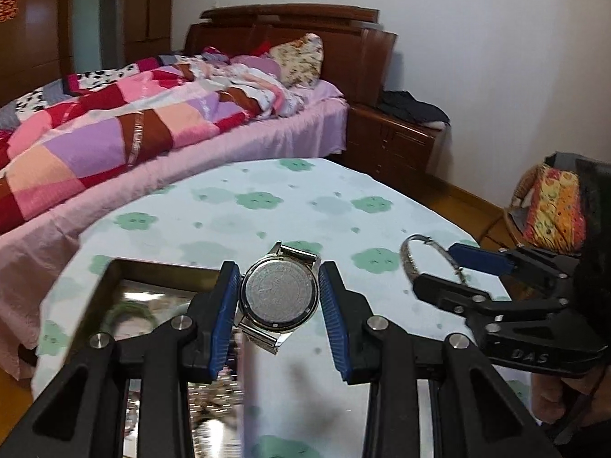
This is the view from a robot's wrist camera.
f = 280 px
The physical width of the silver wristwatch comes out to 3.4 centimetres.
Weighing the patchwork quilt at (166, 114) against the patterned cushion at (300, 57) for camera distance, the nearer is the patchwork quilt.
Of the silver wristwatch and the wooden nightstand, the camera is closer to the silver wristwatch.
